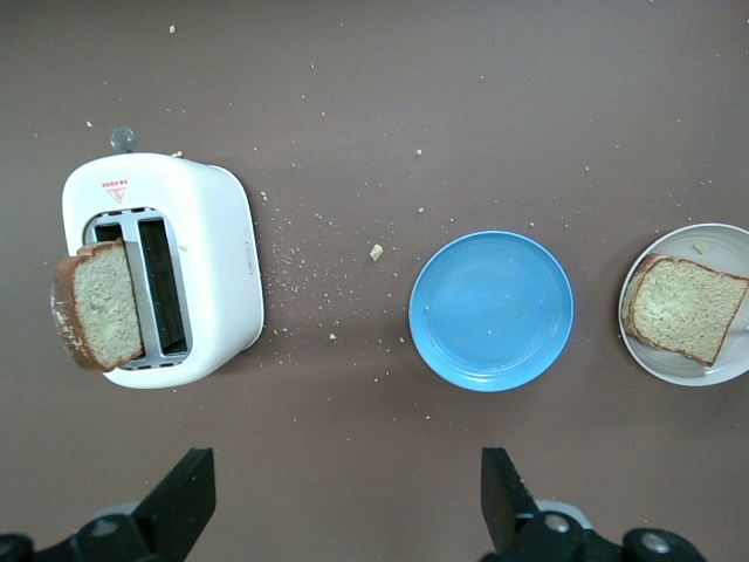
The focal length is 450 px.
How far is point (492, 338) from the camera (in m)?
0.568
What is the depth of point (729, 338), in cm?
55.7
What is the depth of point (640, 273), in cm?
52.6
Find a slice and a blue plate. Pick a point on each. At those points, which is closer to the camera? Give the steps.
Slice: pixel (95, 313), depth ≈ 37.1 cm
Blue plate: pixel (489, 309), depth ≈ 56.3 cm
Comparison: 37.1 < 56.3
Answer: slice
